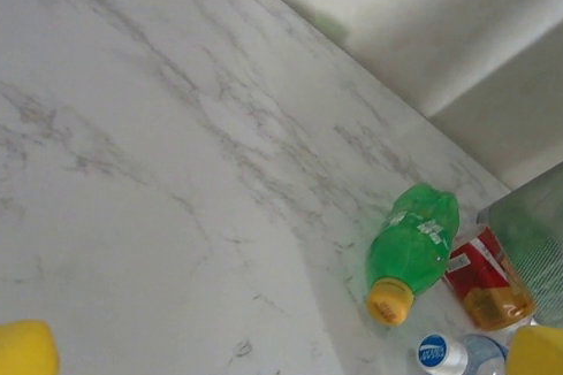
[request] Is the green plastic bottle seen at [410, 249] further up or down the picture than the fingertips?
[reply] Up
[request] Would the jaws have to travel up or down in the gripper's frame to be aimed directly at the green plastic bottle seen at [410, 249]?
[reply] Down
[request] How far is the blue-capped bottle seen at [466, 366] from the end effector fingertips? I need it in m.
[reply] 0.284 metres
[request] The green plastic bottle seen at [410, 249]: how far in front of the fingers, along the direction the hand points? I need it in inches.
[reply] 8.6 inches
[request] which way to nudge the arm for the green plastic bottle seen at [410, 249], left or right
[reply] Right
